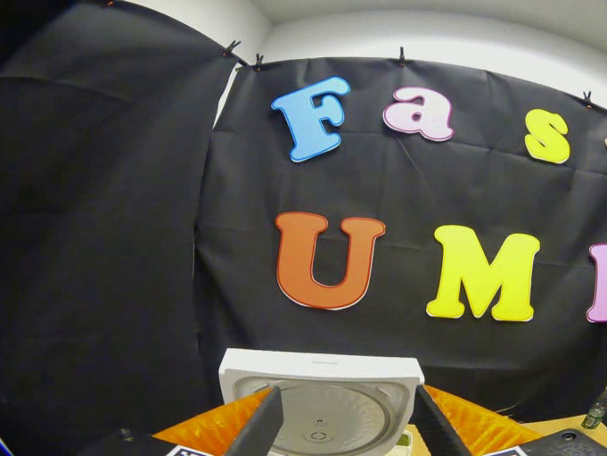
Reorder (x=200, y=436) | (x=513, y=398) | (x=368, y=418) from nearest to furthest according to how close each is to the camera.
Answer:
(x=200, y=436) < (x=368, y=418) < (x=513, y=398)

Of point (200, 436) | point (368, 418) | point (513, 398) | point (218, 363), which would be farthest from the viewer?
point (218, 363)

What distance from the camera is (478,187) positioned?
2.274ft

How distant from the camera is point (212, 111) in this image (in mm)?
855

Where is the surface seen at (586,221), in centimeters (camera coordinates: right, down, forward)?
(83.6, -6.7, 54.3)

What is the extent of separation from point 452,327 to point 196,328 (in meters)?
0.763

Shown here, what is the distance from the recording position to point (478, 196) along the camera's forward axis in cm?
68.9

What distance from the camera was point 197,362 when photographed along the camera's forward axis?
769mm

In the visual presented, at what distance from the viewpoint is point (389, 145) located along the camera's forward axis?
78.5 cm

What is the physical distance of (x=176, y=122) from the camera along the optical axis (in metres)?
0.744

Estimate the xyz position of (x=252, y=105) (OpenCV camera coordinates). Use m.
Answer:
(-0.194, -0.483, 0.901)

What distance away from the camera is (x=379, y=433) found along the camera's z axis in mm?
253

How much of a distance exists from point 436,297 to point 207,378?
78.2 cm

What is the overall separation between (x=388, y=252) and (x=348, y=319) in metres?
0.235

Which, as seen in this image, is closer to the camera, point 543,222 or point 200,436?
point 200,436

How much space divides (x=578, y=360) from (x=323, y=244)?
0.897 m

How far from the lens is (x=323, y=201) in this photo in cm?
80.4

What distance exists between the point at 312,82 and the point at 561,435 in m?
1.063

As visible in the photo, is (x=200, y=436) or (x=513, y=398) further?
(x=513, y=398)

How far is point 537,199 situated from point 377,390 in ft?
2.531

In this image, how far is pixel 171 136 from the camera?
74.0 cm

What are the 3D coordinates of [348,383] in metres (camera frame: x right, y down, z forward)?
(0.040, 0.176, 0.243)
